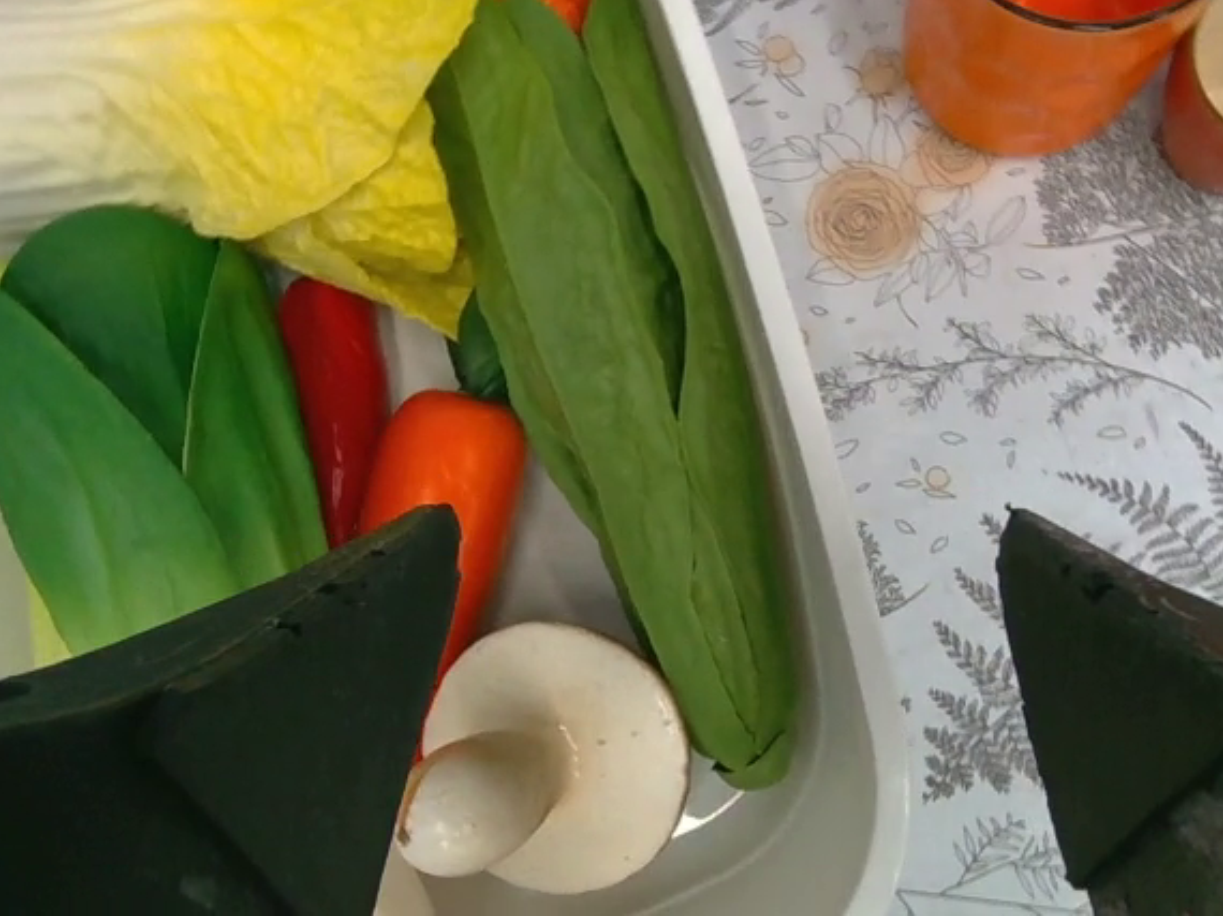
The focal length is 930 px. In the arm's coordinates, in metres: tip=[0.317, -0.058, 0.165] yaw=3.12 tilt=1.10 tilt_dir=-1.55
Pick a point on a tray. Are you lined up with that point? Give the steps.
Tray: at (829, 595)
Spot straight below the gripper: (752, 565)
Error right in the image ~ 0.019 m
Error up in the image ~ -0.009 m
Image right, in the arm's axes = (cos(yaw), sin(yaw)) = (cos(3.12), sin(3.12)) = (-1.000, 0.022)
Image up, in the arm's axes = (-sin(yaw), cos(yaw)) = (-0.022, -1.000)
Move = error right * image right + error up * image up = 0.019 * (-1.000, 0.022) + (-0.009) * (-0.022, -1.000) = (-0.019, 0.009) m
New position = tip + move = (0.317, -0.058) + (-0.019, 0.009) = (0.298, -0.049) m
Length of the move = sqrt((-0.019)**2 + 0.009**2) = 0.021 m
Lined up (within 0.02 m)? 0.021 >= 0.02, so no
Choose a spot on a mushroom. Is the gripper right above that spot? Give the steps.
Mushroom: at (537, 754)
Spot straight below the gripper: (752, 565)
Error right in the image ~ -0.057 m
Error up in the image ~ -0.049 m
Image right, in the arm's axes = (cos(yaw), sin(yaw)) = (cos(3.12), sin(3.12)) = (-1.000, 0.022)
Image up, in the arm's axes = (-sin(yaw), cos(yaw)) = (-0.022, -1.000)
Move = error right * image right + error up * image up = -0.057 * (-1.000, 0.022) + (-0.049) * (-0.022, -1.000) = (0.058, 0.048) m
New position = tip + move = (0.317, -0.058) + (0.058, 0.048) = (0.375, -0.010) m
Length of the move = sqrt(0.058**2 + 0.048**2) = 0.075 m
Lined up (within 0.02 m)? 0.075 >= 0.02, so no
